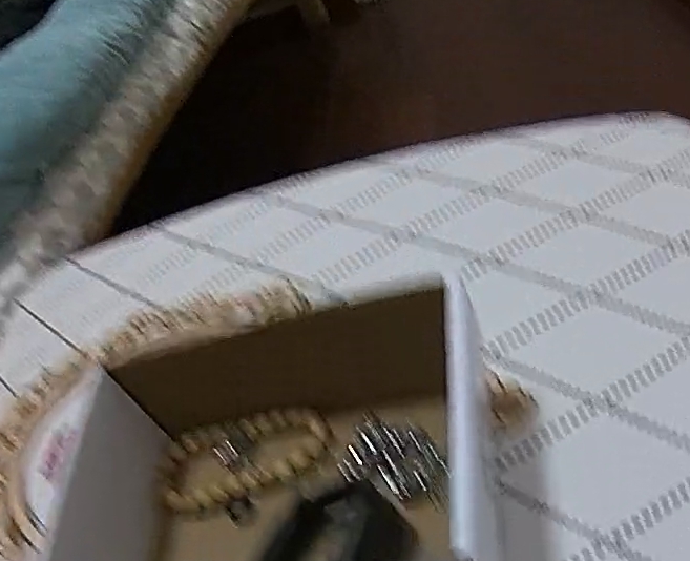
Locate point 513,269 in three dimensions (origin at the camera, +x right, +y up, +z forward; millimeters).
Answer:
(92, 8, 351)

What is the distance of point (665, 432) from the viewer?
249 mm

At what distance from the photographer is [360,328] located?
0.280 metres

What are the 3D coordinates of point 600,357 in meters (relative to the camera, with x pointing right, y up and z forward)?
(0.120, -0.033, 0.289)

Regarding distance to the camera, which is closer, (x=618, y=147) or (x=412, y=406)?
(x=412, y=406)

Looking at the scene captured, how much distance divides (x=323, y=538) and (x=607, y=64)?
144.4cm

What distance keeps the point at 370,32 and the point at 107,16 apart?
1.211 m

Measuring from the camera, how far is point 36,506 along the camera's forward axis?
1.166 feet

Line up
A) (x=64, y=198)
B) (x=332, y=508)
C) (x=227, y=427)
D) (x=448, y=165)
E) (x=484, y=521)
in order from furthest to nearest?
1. (x=64, y=198)
2. (x=448, y=165)
3. (x=227, y=427)
4. (x=332, y=508)
5. (x=484, y=521)

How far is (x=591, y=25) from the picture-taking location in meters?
1.591

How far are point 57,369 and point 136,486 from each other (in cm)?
18.8

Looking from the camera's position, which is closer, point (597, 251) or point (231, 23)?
point (597, 251)

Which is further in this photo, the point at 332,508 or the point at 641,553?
the point at 332,508

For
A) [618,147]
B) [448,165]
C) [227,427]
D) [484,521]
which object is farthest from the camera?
[448,165]

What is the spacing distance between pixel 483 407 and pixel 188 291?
25.7 cm

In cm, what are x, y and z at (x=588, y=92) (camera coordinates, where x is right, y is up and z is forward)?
(51.3, 44.1, 132.8)

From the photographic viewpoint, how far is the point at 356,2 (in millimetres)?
2244

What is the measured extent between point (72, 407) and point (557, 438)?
31.3 cm

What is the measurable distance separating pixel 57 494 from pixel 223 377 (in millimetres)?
96

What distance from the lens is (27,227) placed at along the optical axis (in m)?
0.660

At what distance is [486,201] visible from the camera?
1.320 ft

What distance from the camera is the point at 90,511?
0.265 m

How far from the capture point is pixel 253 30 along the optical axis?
2311mm
